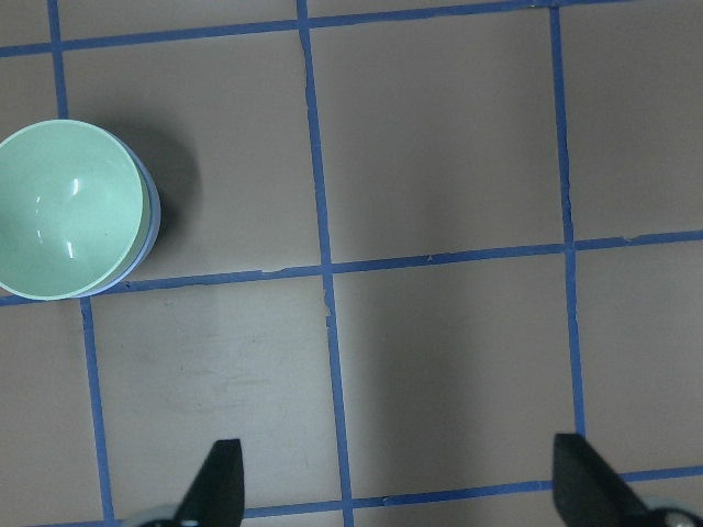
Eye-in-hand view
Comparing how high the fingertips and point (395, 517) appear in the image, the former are higher.
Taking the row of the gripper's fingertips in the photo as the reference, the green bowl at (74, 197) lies above it.
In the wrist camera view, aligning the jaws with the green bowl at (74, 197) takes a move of 28.3 centimetres left and 8.5 centimetres up.
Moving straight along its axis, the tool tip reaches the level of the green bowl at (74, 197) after 33.5 centimetres.
